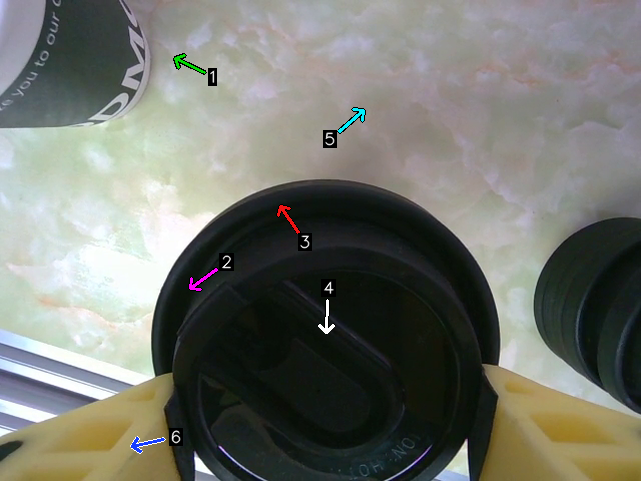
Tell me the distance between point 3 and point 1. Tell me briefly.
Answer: Roughly 142 millimetres.
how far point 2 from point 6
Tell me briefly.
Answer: Around 38 millimetres, point to point.
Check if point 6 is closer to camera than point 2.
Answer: Yes.
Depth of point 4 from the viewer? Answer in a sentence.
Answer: I'd estimate 82 millimetres.
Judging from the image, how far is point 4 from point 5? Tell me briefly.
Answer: Just about 143 millimetres.
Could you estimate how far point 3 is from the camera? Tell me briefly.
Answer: Estimated at 90 millimetres.
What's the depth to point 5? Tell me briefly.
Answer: Somewhere near 196 millimetres.
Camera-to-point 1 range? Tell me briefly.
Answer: 188 millimetres from the camera.
